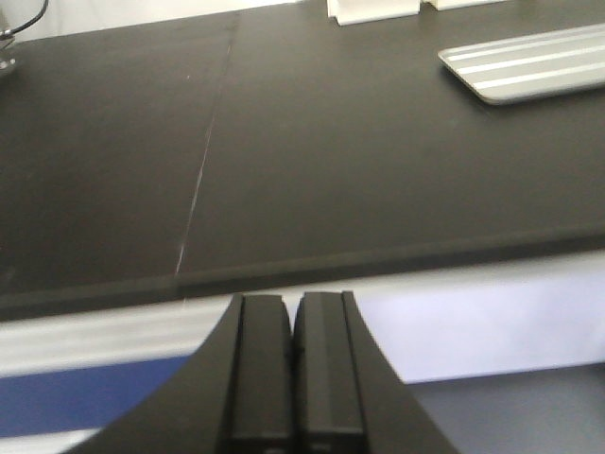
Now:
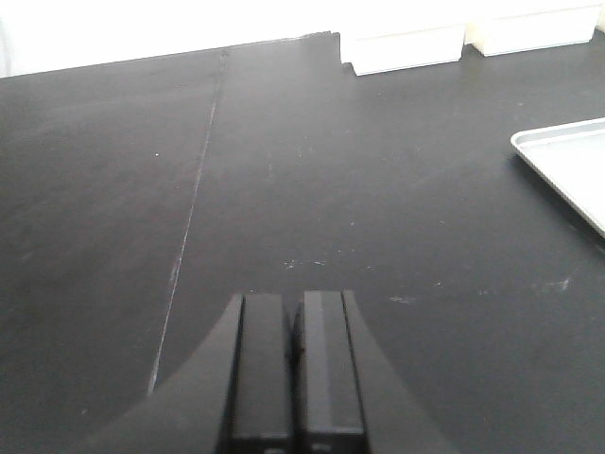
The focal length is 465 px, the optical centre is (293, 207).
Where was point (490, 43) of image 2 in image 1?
[441, 1]
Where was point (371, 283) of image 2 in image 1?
[332, 130]
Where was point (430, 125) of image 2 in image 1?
[388, 52]
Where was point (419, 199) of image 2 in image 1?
[371, 91]
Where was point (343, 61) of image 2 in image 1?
[330, 15]
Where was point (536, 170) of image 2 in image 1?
[451, 71]
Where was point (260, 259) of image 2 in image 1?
[263, 124]
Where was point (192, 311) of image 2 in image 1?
[219, 147]
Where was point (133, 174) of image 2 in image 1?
[172, 87]
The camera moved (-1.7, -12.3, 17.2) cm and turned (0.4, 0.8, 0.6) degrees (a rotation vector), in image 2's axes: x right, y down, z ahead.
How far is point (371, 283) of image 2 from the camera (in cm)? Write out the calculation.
Same point in image 1: (332, 130)
Lens distortion: small
Corrected for the turn = (332, 130) rotated by (-0.4, -0.8, -0.6) degrees = (325, 133)
Disparity in y = 133 - 283 = -150 px
Pixels from centre = 133 - 207 = -74 px
Depth = (focal length * move down - pixels from centre * move ahead) / disparity = (465 * (-12.3) - (-74) * 17.2) / (-150) = (-5719.5 - (-1272.8)) / (-150) = -4446.7 / (-150) = 29.6 cm
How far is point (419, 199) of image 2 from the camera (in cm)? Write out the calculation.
Same point in image 1: (371, 91)
Lens distortion: small
Corrected for the turn = (371, 91) rotated by (-0.4, -0.8, -0.6) degrees = (363, 94)
Disparity in y = 94 - 199 = -105 px
Pixels from centre = 94 - 207 = -113 px
Depth = (focal length * move down - pixels from centre * move ahead) / disparity = (465 * (-12.3) - (-113) * 17.2) / (-105) = (-5719.5 - (-1943.6)) / (-105) = -3775.9 / (-105) = 36.0 cm
